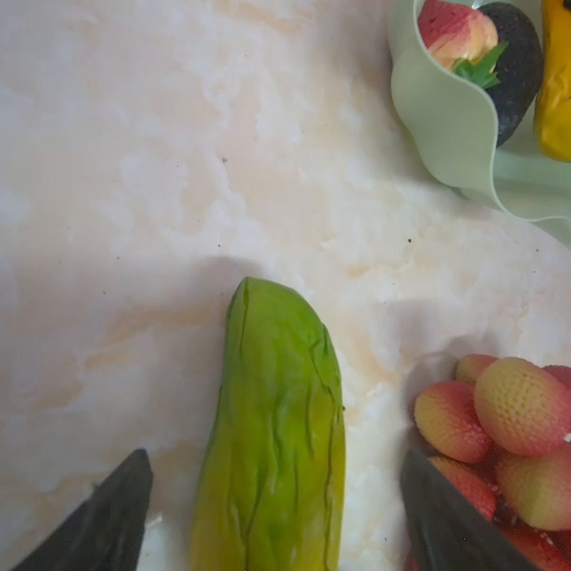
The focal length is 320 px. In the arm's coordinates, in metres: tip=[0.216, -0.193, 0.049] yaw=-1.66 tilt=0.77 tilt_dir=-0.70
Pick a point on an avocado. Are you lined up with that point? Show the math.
Avocado: pixel (521, 62)
Where the gripper would land, going straight down: (268, 466)
Offset right in the picture ≈ 0.170 m
Offset up in the picture ≈ 0.190 m
Picture right, in the arm's axes = (cos(yaw), sin(yaw)) = (cos(-1.66), sin(-1.66)) = (-0.089, -0.996)
Picture up, in the arm's axes = (-sin(yaw), cos(yaw)) = (0.996, -0.089)
Move = offset right × picture right + offset up × picture up = 0.170 × (-0.089, -0.996) + 0.190 × (0.996, -0.089) = (0.174, -0.186) m
Goal = tip + move = (0.216, -0.193) + (0.174, -0.186) = (0.390, -0.379) m
Distance to move = √(0.174² + (-0.186)²) = 0.255 m
Lined up (within 0.02 m)? 0.255 ≥ 0.02, so no
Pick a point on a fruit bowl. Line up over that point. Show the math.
Fruit bowl: pixel (559, 195)
Where the gripper would land, going straight down: (268, 466)
Offset right in the picture ≈ 0.221 m
Offset up in the picture ≈ 0.122 m
Picture right, in the arm's axes = (cos(yaw), sin(yaw)) = (cos(-1.66), sin(-1.66)) = (-0.089, -0.996)
Picture up, in the arm's axes = (-sin(yaw), cos(yaw)) = (0.996, -0.089)
Move = offset right × picture right + offset up × picture up = 0.221 × (-0.089, -0.996) + 0.122 × (0.996, -0.089) = (0.102, -0.231) m
Goal = tip + move = (0.216, -0.193) + (0.102, -0.231) = (0.318, -0.424) m
Distance to move = √(0.102² + (-0.231)²) = 0.253 m
Lined up already (within 0.02 m)? 0.253 ≥ 0.02, so no
